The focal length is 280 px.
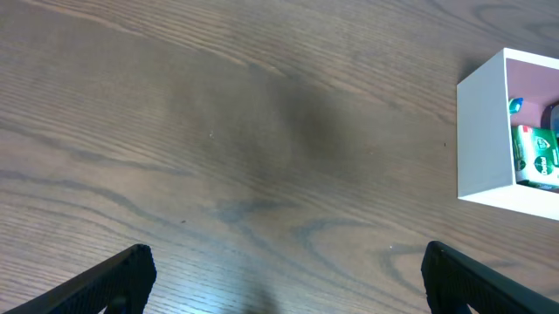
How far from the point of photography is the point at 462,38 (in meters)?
0.48

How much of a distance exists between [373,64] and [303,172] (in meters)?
0.21

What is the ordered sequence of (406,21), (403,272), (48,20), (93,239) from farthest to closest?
(406,21) → (48,20) → (403,272) → (93,239)

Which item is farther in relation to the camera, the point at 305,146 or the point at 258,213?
the point at 305,146

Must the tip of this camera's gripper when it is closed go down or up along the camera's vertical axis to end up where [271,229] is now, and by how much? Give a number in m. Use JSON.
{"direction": "down", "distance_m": 0.057}

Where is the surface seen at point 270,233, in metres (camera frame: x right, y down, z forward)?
(-0.015, 0.095, 0.355)

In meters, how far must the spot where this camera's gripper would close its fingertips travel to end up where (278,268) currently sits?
0.27

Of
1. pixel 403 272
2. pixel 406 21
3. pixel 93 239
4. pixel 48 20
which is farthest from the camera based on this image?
pixel 406 21

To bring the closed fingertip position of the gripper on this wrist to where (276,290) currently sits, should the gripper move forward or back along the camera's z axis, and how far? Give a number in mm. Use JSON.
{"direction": "forward", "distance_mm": 242}

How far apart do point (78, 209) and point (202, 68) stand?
24.3cm

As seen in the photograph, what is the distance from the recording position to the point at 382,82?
44.0 cm

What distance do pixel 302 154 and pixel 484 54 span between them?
14.65 inches

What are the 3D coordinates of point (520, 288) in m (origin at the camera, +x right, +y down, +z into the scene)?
(0.054, 0.030, 0.063)

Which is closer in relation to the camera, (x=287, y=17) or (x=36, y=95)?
(x=36, y=95)

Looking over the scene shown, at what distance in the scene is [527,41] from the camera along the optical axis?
49.9 cm

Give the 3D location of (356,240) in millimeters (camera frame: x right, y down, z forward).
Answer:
(95, 107, 365)

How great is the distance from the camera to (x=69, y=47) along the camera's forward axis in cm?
39.7

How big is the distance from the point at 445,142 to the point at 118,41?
0.51 meters

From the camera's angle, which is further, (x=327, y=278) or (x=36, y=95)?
(x=36, y=95)

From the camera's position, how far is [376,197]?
0.39 metres

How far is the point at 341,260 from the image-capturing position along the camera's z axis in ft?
1.17

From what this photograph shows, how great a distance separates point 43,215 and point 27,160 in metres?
0.07

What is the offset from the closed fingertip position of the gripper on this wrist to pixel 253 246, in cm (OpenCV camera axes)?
(-3.5, 7.6, 25.3)

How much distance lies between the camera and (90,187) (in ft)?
1.14

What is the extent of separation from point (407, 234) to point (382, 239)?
0.04 meters

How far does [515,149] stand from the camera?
39.2cm

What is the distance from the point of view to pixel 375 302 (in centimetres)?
34.5
